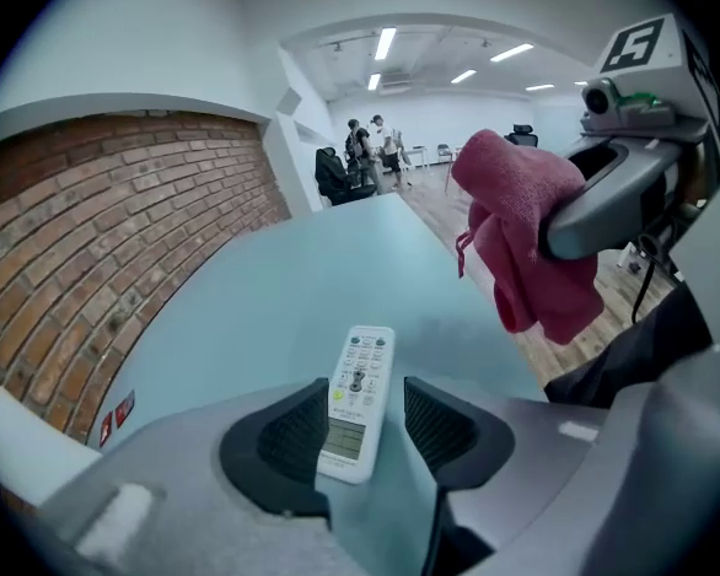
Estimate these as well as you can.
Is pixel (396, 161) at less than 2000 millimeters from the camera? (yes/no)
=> no
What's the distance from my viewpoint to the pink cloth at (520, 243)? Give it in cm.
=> approximately 7.4 centimeters
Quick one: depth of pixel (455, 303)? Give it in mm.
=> approximately 201 millimeters
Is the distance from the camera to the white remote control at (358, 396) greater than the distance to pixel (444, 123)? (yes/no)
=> no
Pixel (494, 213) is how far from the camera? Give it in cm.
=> approximately 8.1 centimeters
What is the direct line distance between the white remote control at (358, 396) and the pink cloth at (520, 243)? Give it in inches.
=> approximately 5.8 inches
